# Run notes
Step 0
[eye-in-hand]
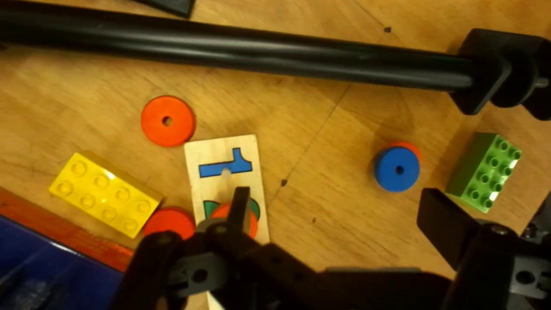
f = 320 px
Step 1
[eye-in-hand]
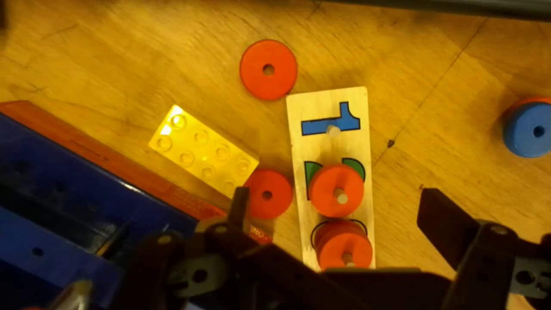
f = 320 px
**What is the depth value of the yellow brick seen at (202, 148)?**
19.4 centimetres

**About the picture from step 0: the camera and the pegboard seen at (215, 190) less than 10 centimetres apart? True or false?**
false

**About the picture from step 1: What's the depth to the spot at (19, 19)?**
19.1 centimetres

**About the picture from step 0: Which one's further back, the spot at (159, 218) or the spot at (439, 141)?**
the spot at (439, 141)

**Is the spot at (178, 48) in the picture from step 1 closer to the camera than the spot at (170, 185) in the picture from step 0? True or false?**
true

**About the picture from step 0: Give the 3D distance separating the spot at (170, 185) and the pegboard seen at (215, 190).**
3.5 centimetres

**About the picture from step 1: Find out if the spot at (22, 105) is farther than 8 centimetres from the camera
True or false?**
true

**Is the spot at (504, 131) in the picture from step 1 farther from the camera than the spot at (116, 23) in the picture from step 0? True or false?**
true

